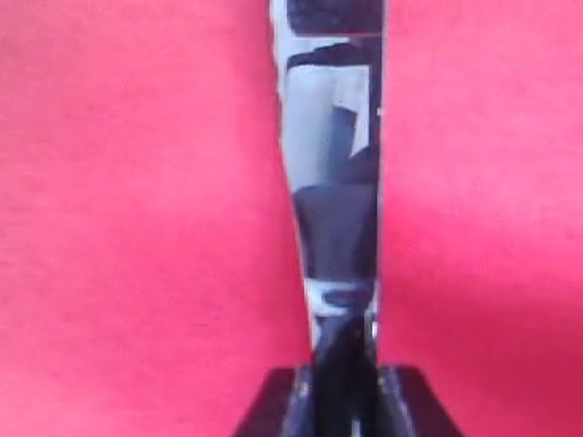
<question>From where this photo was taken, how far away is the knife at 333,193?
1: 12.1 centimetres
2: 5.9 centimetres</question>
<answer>1</answer>
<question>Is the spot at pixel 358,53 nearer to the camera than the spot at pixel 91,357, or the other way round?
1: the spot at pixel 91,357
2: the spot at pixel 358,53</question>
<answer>2</answer>
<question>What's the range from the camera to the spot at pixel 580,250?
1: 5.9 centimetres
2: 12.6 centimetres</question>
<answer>2</answer>
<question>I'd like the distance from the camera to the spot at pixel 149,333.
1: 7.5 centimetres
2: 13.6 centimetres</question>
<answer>2</answer>
